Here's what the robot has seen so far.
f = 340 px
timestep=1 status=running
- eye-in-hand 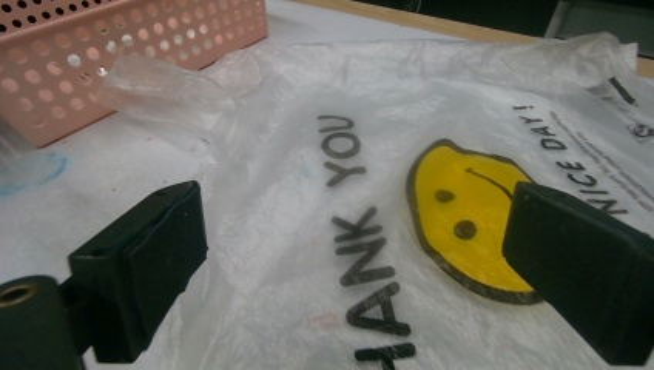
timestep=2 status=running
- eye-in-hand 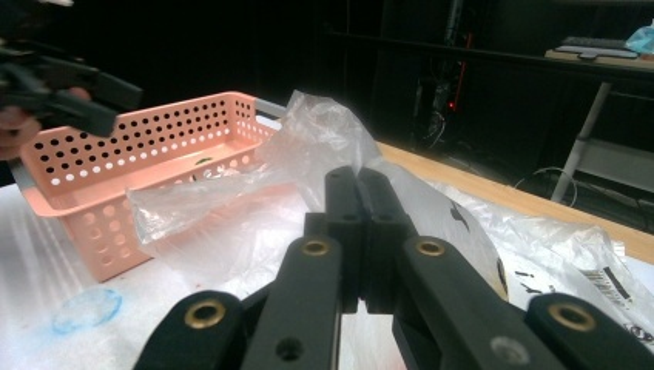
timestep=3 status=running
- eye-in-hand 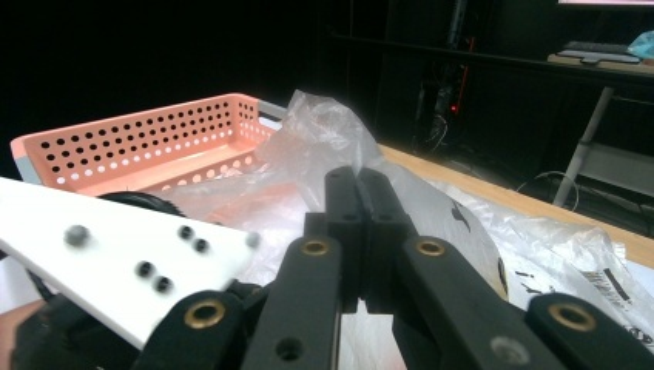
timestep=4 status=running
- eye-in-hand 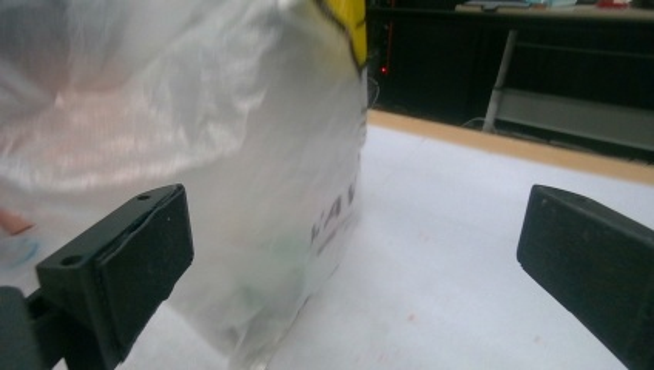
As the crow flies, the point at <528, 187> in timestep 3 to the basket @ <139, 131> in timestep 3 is 172.4 centimetres.
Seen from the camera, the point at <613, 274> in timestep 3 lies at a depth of 30.5 centimetres.
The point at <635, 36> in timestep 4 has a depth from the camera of 78.4 centimetres.
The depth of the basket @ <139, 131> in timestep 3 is 46.5 centimetres.
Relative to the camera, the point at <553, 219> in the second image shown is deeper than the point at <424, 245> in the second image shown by 29.1 centimetres.
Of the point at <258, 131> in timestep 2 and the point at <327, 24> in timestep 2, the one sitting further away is the point at <327, 24> in timestep 2.
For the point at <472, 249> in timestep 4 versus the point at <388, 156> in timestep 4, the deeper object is the point at <388, 156> in timestep 4.
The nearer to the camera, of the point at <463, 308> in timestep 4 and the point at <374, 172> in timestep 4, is the point at <463, 308> in timestep 4.
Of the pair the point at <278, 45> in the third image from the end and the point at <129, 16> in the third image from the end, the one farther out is the point at <278, 45> in the third image from the end.
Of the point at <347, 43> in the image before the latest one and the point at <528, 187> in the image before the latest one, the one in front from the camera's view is the point at <347, 43> in the image before the latest one.
